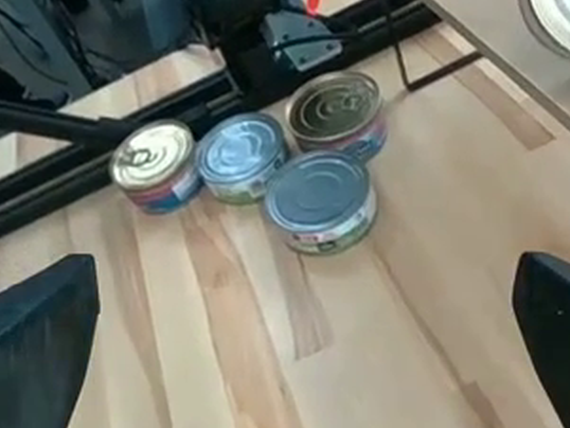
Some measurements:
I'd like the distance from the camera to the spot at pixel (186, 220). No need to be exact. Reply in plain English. The depth is 22 inches.
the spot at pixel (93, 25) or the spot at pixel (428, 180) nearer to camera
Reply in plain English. Pretty sure it's the spot at pixel (428, 180).
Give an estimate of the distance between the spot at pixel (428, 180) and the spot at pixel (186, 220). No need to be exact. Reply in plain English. I'd say 9 inches.
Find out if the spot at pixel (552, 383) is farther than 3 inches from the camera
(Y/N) Y
